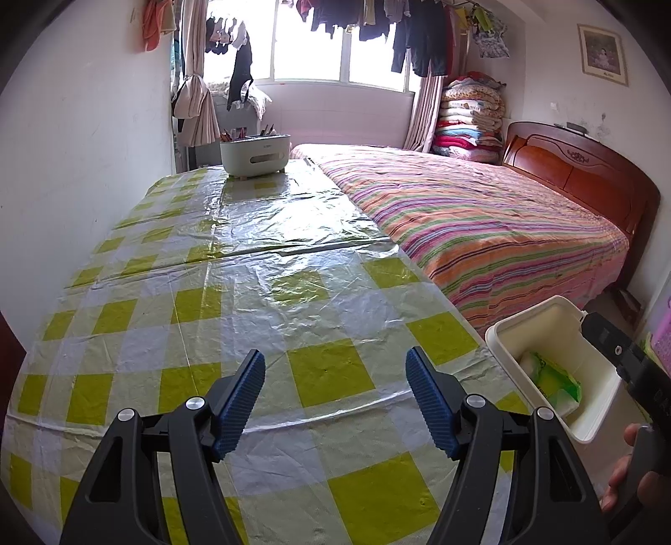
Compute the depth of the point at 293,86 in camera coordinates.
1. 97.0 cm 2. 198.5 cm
2
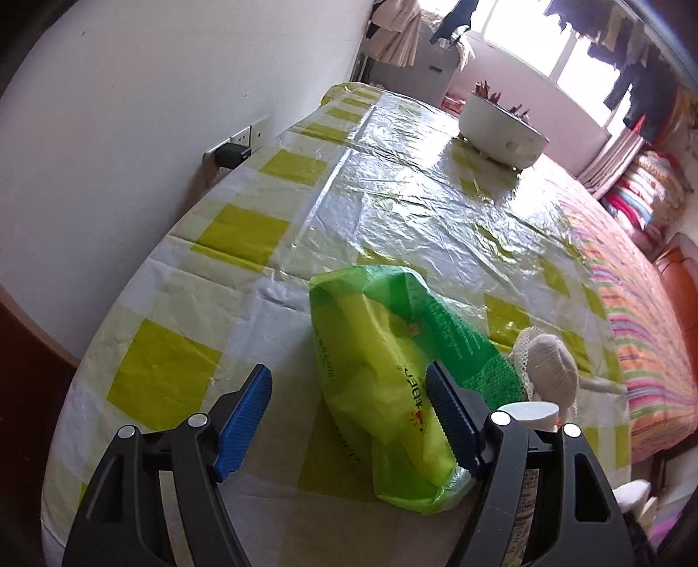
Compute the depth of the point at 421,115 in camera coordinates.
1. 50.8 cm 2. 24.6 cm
1
